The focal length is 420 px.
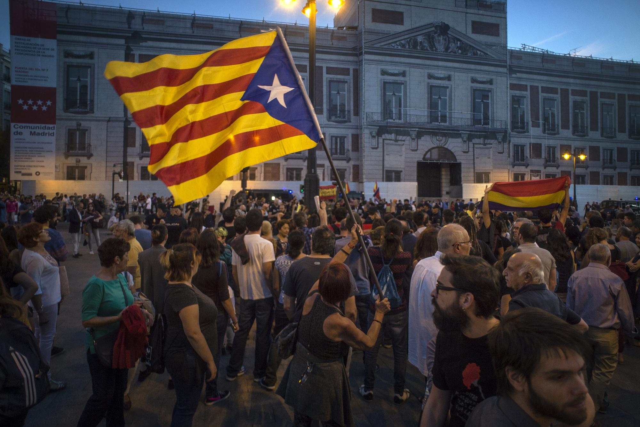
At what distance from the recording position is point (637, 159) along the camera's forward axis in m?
42.5

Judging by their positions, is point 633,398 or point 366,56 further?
point 366,56

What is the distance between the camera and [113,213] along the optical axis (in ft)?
56.7

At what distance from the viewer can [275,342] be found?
4.29 meters

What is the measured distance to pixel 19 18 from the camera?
26656 millimetres

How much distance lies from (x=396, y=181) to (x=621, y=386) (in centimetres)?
3148

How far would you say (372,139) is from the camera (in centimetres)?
3525

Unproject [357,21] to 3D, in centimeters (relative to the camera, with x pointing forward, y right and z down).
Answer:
(3644, 330, -1679)

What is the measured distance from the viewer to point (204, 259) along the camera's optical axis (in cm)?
425

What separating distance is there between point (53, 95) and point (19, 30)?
426 cm

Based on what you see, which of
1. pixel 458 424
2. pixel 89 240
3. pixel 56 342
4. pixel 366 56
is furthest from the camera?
pixel 366 56

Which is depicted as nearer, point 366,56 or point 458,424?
point 458,424

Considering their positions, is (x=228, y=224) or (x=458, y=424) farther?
(x=228, y=224)

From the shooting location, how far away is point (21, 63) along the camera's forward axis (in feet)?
87.6

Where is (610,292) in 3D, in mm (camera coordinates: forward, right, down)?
(4074, 2847, 777)

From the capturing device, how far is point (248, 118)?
12.9 ft

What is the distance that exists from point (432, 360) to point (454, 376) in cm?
96

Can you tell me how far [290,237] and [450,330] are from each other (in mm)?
2814

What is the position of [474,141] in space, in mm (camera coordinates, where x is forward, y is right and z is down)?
(37281, 13823, -6416)

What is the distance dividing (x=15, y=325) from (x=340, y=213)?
5.90 m

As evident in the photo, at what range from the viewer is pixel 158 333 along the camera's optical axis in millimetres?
3342

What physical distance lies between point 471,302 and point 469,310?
0.04 metres

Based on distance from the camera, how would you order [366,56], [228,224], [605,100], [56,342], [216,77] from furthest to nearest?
[605,100]
[366,56]
[228,224]
[56,342]
[216,77]
